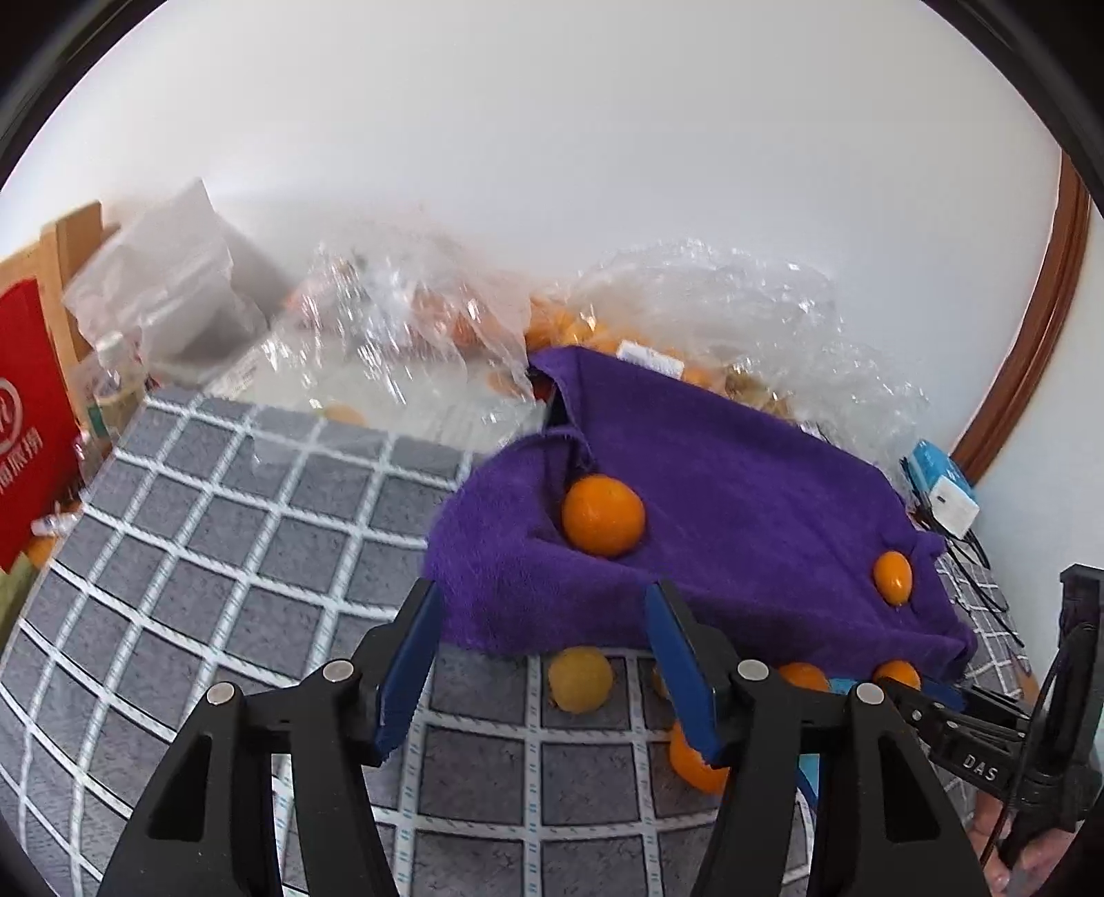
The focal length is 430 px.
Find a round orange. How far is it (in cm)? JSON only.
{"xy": [604, 512], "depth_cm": 19.1}
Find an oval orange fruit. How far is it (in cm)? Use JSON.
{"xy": [891, 568], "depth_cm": 23.0}
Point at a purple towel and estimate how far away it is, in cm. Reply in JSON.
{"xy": [772, 528], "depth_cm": 26.0}
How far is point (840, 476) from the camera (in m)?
0.32
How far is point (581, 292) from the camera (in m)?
0.35
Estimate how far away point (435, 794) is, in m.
0.11
